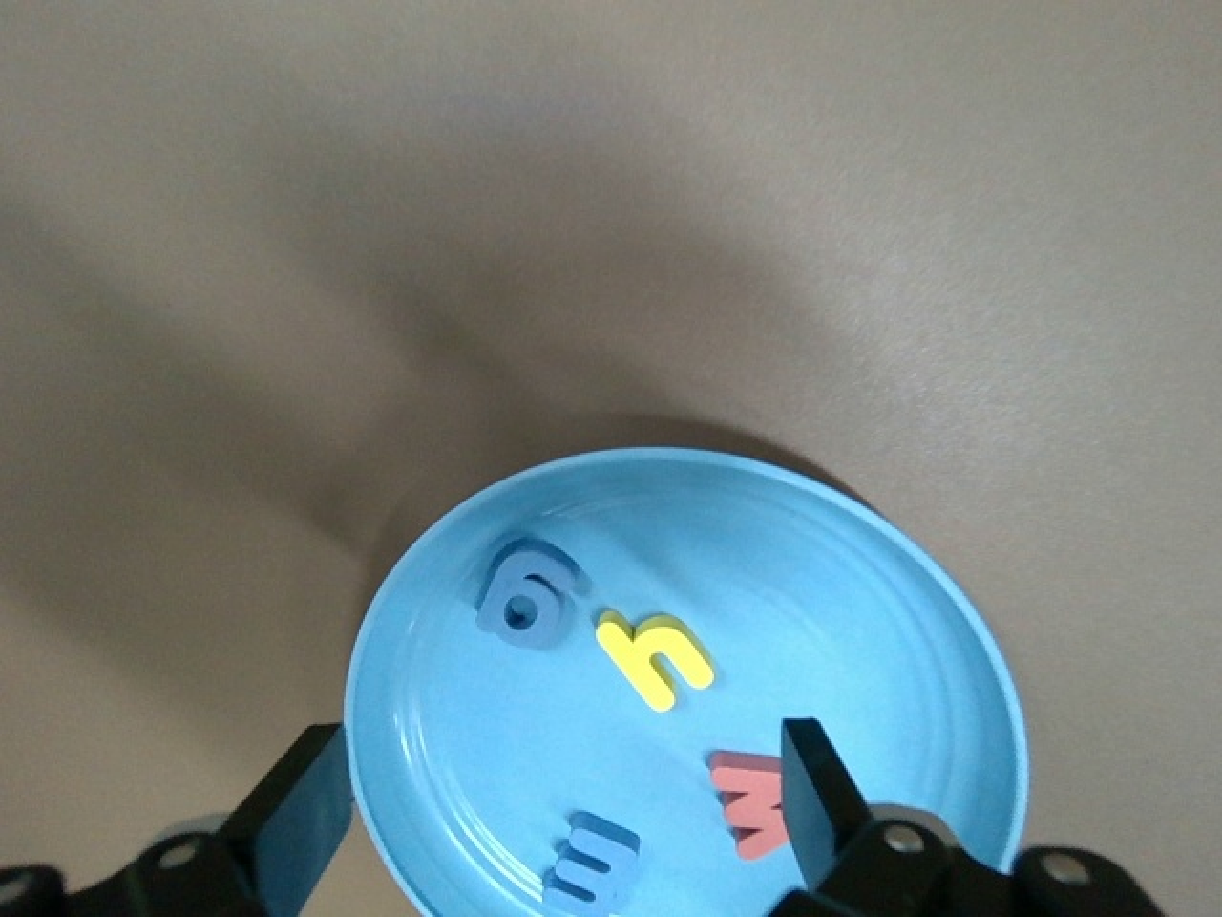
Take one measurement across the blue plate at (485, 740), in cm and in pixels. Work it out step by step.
True span ≈ 18.5 cm
Edges: (348, 682), (1011, 682)
Span in the image = 1011 − 348 = 663 px
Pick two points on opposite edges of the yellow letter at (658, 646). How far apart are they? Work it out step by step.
True span ≈ 2.3 cm
Edges: (625, 673), (685, 625)
Span in the image = √((685 − 625)² + (673 − 625)²) = 77 px
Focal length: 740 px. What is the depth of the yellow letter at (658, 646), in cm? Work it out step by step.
Distance from the camera = focal length × true span ÷ span in the image = 740 × 2.3 ÷ 77 = 22.1 cm
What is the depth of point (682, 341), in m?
0.206
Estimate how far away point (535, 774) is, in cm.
24.2
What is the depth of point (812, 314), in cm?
19.9
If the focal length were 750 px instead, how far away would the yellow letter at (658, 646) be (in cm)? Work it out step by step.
Distance from the camera = focal length × true span ÷ span in the image = 750 × 2.3 ÷ 77 = 22.4 cm
